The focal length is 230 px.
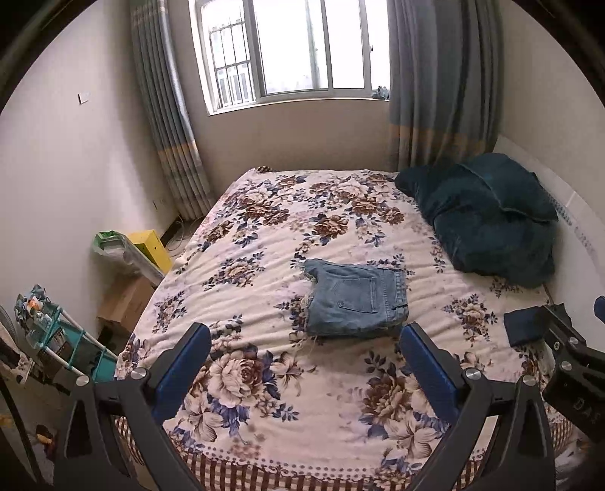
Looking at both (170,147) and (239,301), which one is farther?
(170,147)

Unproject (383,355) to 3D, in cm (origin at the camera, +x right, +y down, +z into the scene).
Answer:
(23.8, 30.1, 61.9)

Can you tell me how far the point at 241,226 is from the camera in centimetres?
114.4

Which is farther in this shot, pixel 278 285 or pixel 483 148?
pixel 483 148

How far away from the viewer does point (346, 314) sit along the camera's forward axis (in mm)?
623

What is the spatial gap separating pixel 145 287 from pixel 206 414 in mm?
1198

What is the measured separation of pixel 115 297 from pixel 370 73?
242.9 cm

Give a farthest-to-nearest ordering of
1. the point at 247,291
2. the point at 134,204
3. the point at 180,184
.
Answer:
1. the point at 180,184
2. the point at 134,204
3. the point at 247,291

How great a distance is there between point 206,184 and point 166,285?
126.3cm

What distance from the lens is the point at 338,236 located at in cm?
102.5

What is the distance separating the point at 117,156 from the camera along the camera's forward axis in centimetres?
122.5

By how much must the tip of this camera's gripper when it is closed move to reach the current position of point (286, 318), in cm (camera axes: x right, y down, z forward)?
(-5.8, 17.2, 61.4)

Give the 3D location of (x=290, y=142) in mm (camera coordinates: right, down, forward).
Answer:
(-107, -874, 1636)

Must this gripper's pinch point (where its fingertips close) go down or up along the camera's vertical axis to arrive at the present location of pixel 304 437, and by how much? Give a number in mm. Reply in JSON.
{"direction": "down", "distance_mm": 435}

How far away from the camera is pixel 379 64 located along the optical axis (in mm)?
1204

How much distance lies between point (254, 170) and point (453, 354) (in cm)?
163.3

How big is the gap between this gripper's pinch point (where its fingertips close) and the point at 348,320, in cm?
51.3

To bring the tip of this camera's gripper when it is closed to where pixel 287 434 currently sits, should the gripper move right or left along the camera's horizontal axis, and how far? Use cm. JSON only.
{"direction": "left", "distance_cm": 4.4}

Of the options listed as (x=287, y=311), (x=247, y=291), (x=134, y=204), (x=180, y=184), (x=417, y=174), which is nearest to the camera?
(x=287, y=311)

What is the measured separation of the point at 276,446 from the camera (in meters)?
0.44

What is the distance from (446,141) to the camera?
4.329ft

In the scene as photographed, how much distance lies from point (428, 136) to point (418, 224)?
808 millimetres

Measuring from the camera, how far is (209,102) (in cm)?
150.5

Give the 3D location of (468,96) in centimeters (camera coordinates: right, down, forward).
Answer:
(114.4, -110.9, 101.1)

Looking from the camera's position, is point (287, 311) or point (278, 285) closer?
point (287, 311)

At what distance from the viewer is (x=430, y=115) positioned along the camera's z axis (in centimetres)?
121.3

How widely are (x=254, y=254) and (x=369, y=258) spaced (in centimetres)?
48.3
